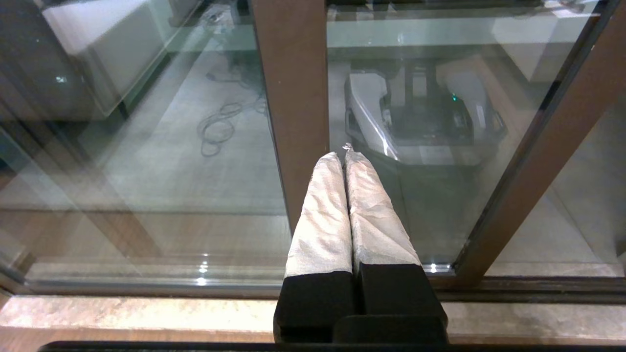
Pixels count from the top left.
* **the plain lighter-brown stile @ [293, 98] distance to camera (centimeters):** 22.6
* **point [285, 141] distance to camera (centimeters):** 24.4
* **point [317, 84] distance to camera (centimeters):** 22.5
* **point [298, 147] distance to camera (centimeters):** 25.3
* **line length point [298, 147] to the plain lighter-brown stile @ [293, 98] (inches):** 1.6
